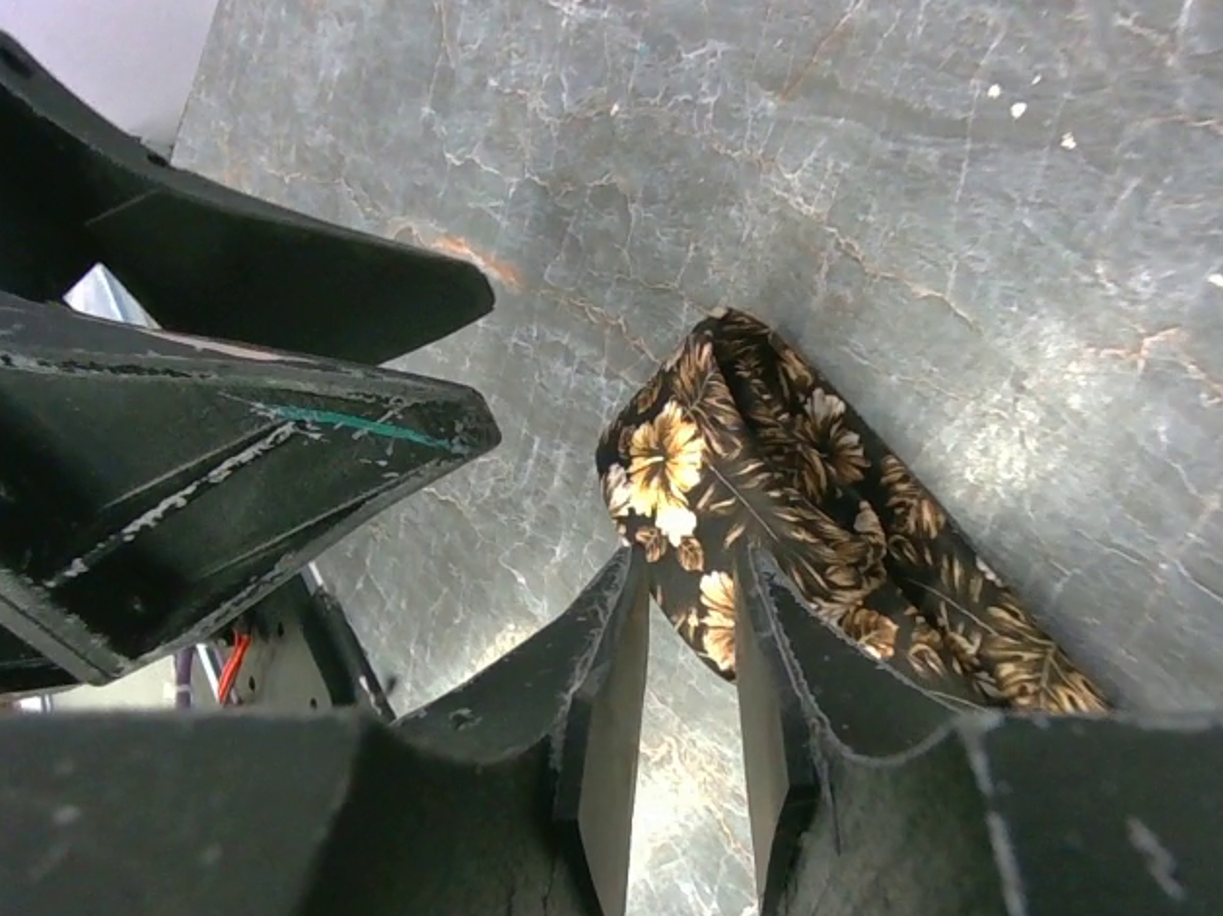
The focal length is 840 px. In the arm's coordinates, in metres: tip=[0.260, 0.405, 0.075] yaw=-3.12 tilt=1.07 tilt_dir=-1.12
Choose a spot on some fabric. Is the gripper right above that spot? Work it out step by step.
Fabric: pixel (745, 461)
Spot straight below the gripper: (856, 545)
Error right in the image ≈ -0.005 m
Error up in the image ≈ 0.019 m
Image right, in the arm's axes = (cos(yaw), sin(yaw)) = (cos(-3.12), sin(-3.12)) = (-1.000, -0.022)
Image up, in the arm's axes = (-sin(yaw), cos(yaw)) = (0.022, -1.000)
Move = error right * image right + error up * image up = -0.005 * (-1.000, -0.022) + 0.019 * (0.022, -1.000) = (0.005, -0.019) m
Target = tip + move = (0.260, 0.405) + (0.005, -0.019) = (0.265, 0.386) m
Distance to move = sqrt(0.005^2 + (-0.019)^2) = 0.01965 m
Lined up (within 0.02 m)? 0.01965 < 0.02, so yes
